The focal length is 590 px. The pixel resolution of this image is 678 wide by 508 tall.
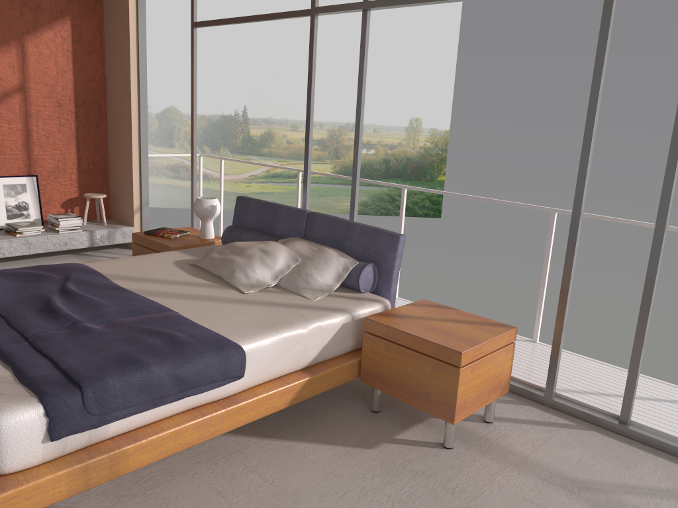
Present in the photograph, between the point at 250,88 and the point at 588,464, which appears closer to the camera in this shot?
the point at 588,464

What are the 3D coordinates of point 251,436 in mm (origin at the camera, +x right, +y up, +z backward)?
(-453, -942, -3032)

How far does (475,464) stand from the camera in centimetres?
290

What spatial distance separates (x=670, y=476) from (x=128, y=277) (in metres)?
3.21

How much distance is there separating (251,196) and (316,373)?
20970mm

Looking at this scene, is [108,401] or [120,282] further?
[120,282]

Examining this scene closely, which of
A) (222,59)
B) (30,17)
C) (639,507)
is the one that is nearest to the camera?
(639,507)

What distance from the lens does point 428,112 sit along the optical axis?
77.5ft

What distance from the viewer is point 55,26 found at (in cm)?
619

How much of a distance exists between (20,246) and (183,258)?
2.59m

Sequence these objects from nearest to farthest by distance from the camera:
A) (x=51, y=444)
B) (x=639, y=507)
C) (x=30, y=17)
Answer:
(x=51, y=444)
(x=639, y=507)
(x=30, y=17)

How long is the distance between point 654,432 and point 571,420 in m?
0.42

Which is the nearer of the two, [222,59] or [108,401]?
[108,401]

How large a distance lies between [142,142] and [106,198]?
941mm

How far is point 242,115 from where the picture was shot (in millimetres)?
22805

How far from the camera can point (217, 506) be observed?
8.15ft

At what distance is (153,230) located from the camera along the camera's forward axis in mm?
5006

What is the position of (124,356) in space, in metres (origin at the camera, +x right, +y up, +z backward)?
(-0.90, -0.43, -2.45)

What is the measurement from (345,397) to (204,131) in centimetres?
2076

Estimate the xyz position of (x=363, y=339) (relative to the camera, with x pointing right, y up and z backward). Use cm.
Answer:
(14, -48, -326)

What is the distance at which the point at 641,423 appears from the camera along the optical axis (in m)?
3.26

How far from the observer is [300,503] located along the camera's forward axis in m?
2.53

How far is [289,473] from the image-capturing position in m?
2.74
